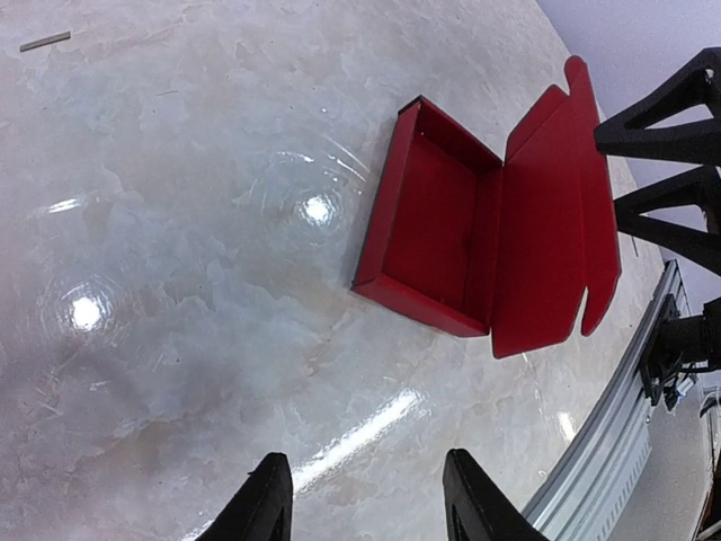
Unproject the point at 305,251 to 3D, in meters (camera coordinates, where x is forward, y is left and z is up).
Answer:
(0.198, 0.028, 0.010)

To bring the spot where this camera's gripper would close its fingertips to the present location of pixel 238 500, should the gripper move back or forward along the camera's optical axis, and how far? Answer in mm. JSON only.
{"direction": "back", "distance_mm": 25}

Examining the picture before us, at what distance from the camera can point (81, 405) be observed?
128 mm

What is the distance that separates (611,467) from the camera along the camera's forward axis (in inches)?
12.18

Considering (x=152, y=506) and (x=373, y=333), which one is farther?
(x=373, y=333)

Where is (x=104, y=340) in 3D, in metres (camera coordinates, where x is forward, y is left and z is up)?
(0.140, 0.107, -0.029)

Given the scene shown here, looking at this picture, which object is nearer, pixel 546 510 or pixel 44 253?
pixel 44 253

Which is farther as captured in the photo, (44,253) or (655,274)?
(655,274)

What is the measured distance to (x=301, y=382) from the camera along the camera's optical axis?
182mm

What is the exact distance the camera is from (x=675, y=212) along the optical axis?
20.60 inches

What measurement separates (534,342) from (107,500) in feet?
0.66

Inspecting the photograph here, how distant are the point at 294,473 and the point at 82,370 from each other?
10.6 cm

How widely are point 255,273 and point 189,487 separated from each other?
0.337 ft

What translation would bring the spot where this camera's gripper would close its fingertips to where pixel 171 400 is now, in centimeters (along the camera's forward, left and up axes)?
(5.5, 8.2, -0.4)

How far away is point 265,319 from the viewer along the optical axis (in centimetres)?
17.9

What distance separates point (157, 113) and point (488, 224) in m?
0.20

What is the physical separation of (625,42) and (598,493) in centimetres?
63.3

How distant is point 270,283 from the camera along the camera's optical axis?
0.606ft

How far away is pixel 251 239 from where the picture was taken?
185 millimetres

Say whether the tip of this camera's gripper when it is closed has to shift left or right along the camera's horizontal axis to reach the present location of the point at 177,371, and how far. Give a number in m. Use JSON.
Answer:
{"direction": "left", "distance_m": 0.080}

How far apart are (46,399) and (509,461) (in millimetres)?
271

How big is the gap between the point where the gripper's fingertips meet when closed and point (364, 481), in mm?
107

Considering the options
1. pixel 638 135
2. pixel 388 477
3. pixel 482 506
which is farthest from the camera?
pixel 388 477

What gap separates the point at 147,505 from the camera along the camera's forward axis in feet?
0.43

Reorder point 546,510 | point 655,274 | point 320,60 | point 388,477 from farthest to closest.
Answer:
point 655,274
point 546,510
point 320,60
point 388,477

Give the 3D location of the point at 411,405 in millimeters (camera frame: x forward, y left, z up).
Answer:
(210, -27, -74)

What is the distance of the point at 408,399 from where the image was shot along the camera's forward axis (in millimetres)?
210
